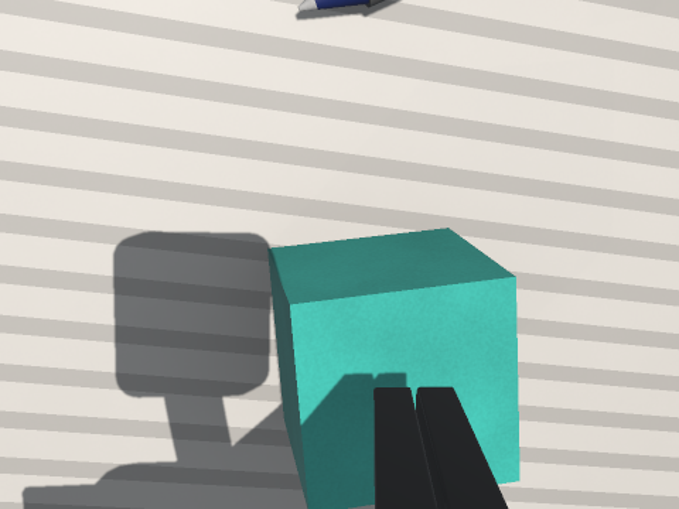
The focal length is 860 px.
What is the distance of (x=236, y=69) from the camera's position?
0.21 metres

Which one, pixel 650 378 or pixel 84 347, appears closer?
pixel 84 347

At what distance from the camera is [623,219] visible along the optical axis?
0.790ft

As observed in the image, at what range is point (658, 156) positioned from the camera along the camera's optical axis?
23.8 cm

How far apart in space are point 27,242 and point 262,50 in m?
0.08

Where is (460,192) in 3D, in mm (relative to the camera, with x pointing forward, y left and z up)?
(230, -32, 17)

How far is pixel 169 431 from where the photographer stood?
23.3 cm

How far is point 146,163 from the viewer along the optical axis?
21.4cm

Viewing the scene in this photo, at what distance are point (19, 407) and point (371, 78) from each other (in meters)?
0.12

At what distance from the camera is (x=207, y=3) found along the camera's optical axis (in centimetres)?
20.7

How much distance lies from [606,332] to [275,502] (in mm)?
107

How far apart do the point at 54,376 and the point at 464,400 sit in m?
0.11

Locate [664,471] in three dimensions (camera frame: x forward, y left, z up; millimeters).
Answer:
(264, -100, -67)

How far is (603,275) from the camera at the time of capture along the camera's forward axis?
244 mm

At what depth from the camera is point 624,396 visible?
25.5 cm

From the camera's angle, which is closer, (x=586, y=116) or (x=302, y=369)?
(x=302, y=369)

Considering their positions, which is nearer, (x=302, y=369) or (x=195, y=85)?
(x=302, y=369)
